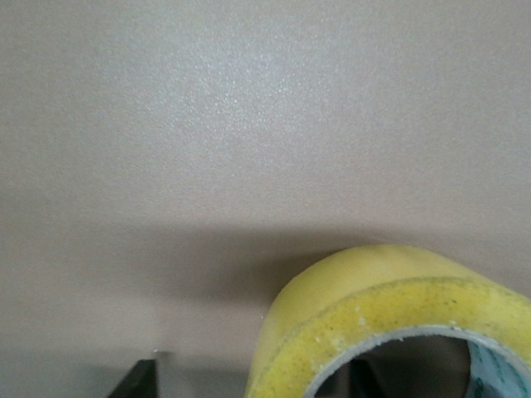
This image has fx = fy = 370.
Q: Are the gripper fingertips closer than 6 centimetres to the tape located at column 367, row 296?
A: nope
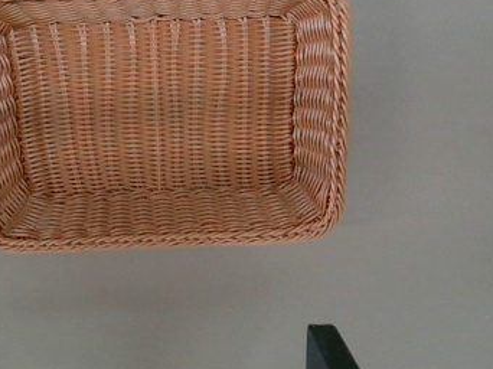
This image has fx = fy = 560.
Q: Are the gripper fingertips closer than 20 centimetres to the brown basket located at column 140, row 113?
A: nope
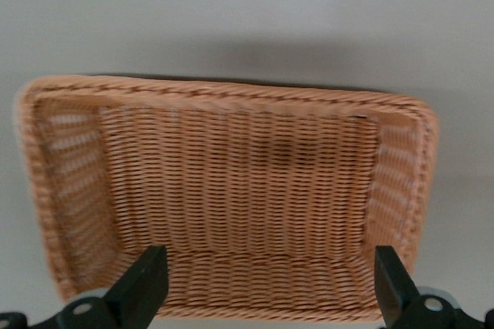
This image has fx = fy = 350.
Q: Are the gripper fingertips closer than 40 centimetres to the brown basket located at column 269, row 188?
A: yep
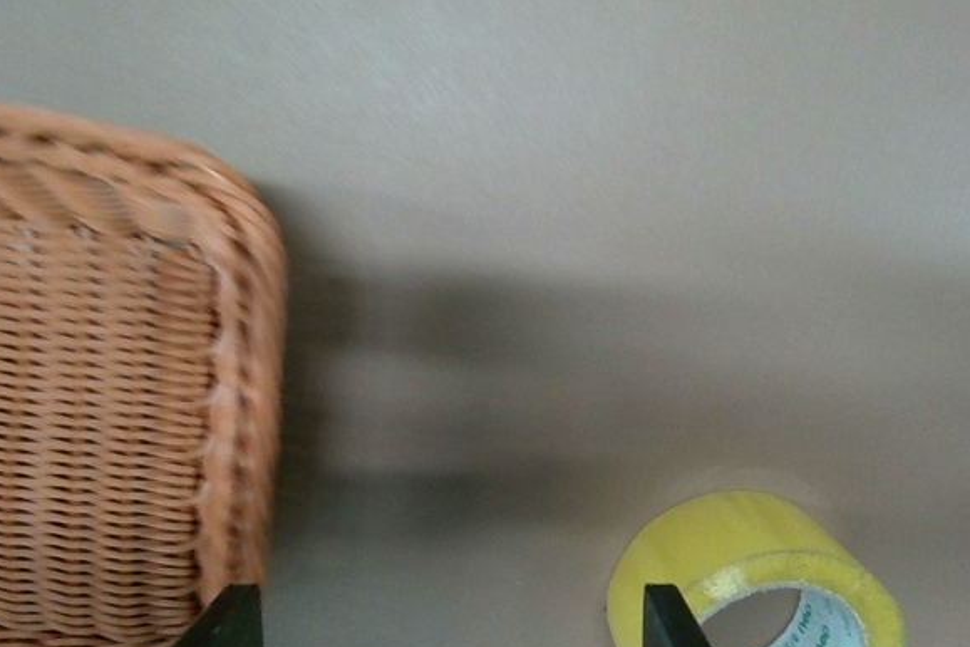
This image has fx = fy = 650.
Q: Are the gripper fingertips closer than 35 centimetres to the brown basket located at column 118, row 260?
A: yep
